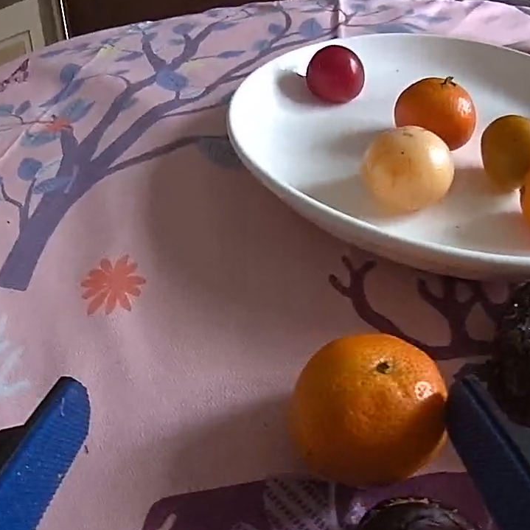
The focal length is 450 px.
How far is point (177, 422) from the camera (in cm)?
14.9
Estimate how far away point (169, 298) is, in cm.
18.8
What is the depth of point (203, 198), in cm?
23.3
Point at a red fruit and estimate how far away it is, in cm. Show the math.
Location: (335, 74)
Endpoints: (309, 61), (362, 87)
Apparent size = √((362 − 309)² + (87 − 61)²) = 59 px
Actual size ≈ 3.7 cm
Distance from the camera = focal length × actual size / apparent size = 450 × 3.7 / 59 = 28.2 cm
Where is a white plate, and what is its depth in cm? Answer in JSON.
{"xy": [302, 147], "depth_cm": 24.9}
